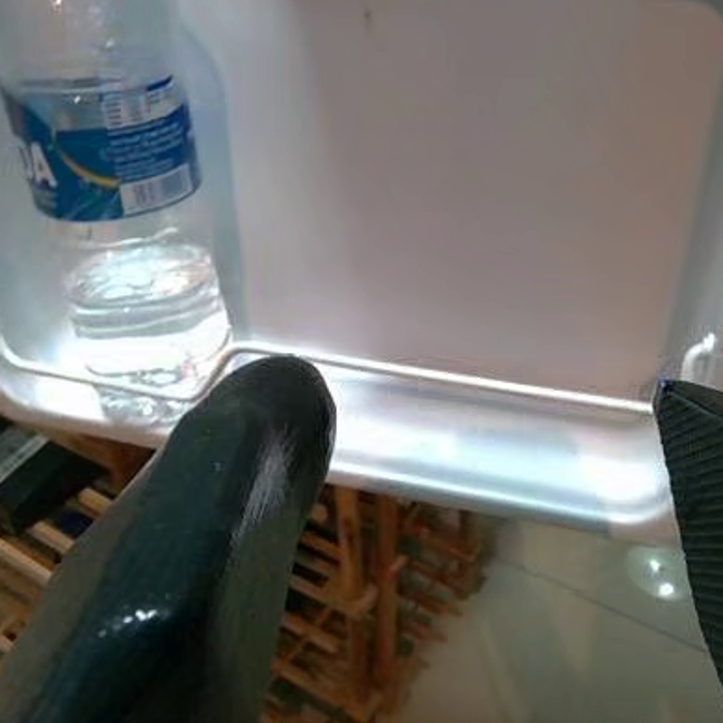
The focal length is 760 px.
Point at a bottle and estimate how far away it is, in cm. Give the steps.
Location: (80, 17)
Edge pixels: (18, 150), (191, 121)
Apparent size = √((191 − 18)² + (150 − 121)²) = 175 px
Physical size ≈ 5.9 cm
Depth = focal length × physical size / apparent size = 760 × 5.9 / 175 = 25.6 cm
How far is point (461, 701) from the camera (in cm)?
87.4
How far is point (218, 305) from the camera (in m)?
0.324
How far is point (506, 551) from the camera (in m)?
1.005
